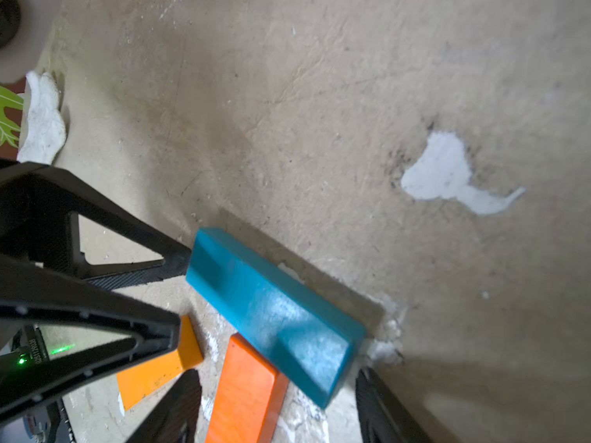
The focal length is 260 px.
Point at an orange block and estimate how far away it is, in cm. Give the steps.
Position in the image: (240, 404)
Edge pixels: (214, 400), (279, 416)
Size in pixels = √((279 - 214)² + (416 - 400)²) = 67 px
True size ≈ 3.2 cm
Distance from the camera = focal length · true size / size in pixels = 260 · 3.2 / 67 = 12.4 cm
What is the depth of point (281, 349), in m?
0.10
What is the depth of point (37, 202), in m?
0.13
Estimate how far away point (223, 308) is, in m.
0.12
